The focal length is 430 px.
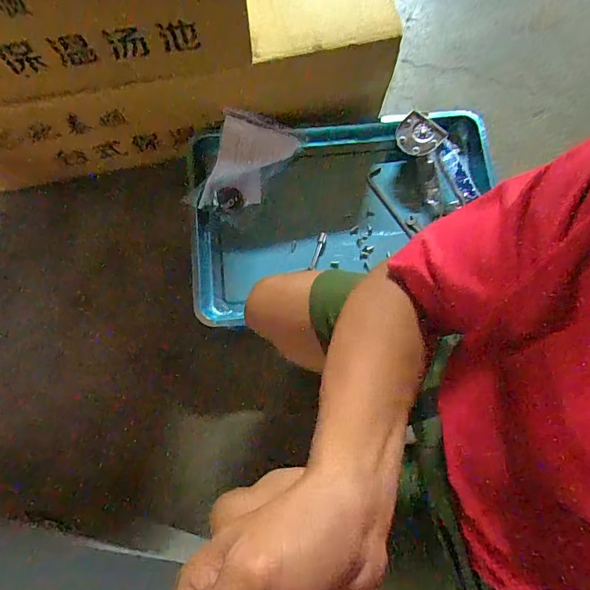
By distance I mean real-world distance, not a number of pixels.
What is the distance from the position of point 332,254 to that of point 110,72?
47.1 cm

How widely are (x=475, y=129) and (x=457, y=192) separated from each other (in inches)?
5.05

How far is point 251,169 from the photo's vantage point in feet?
2.620

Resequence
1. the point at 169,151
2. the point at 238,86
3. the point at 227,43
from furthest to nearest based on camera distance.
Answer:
1. the point at 169,151
2. the point at 238,86
3. the point at 227,43

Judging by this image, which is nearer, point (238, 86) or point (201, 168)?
point (238, 86)

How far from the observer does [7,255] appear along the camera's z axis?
2.993 ft

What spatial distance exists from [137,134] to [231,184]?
19.2cm

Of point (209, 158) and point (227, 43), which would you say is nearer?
point (227, 43)

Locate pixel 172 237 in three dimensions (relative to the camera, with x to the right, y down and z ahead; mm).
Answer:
(-239, -112, 836)

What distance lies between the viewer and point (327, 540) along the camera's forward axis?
19.1 centimetres

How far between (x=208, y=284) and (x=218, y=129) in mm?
291

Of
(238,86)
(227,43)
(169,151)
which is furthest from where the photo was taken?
(169,151)

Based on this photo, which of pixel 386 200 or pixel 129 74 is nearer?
pixel 129 74

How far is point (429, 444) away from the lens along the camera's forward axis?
521mm

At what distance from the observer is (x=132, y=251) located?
0.825 meters

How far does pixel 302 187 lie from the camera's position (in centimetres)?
86.1

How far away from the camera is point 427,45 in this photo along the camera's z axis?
3.175 feet

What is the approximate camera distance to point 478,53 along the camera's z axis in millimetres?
986

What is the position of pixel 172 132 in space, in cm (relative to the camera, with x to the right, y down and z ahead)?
(-22.8, -30.3, 79.6)

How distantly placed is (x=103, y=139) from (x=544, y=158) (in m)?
0.937

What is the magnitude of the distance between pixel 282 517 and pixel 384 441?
89 millimetres

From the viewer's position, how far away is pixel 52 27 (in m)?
0.562

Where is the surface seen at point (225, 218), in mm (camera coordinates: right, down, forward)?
(-135, -149, 828)
